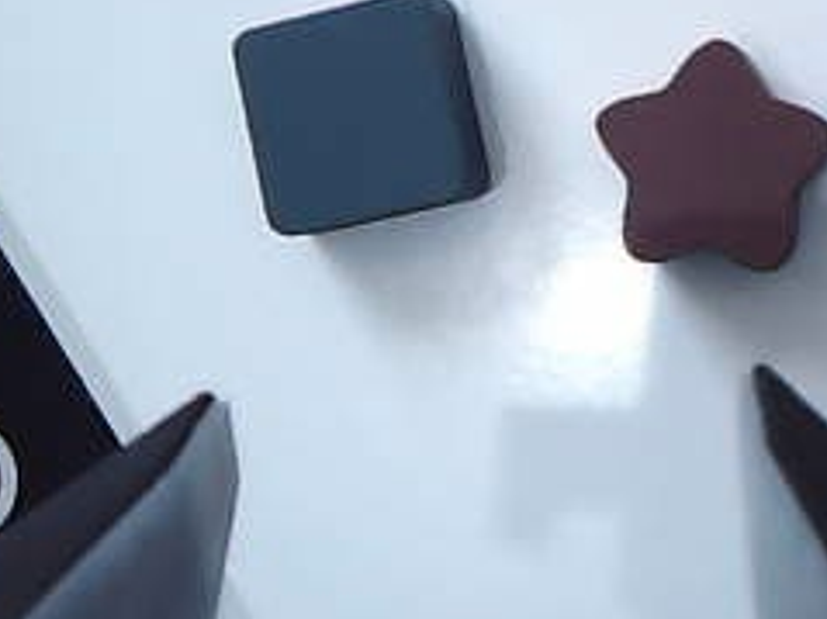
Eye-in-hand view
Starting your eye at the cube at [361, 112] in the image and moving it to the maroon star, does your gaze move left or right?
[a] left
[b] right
b
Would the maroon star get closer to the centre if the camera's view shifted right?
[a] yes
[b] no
a
